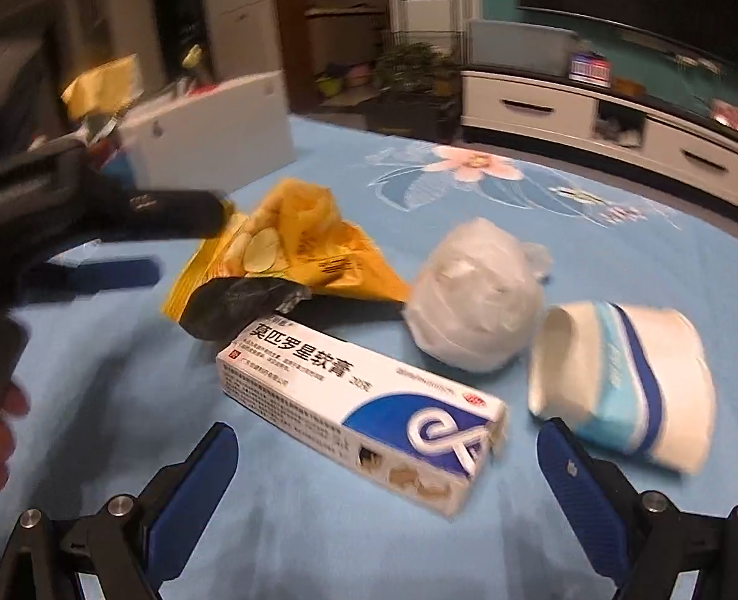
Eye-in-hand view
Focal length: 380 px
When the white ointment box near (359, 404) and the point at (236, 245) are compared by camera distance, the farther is the point at (236, 245).
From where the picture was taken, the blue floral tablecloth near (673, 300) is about 20.3 centimeters away.
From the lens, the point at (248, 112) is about 36.5 centimeters away.
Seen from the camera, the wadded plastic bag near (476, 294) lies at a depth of 15.4 centimeters.
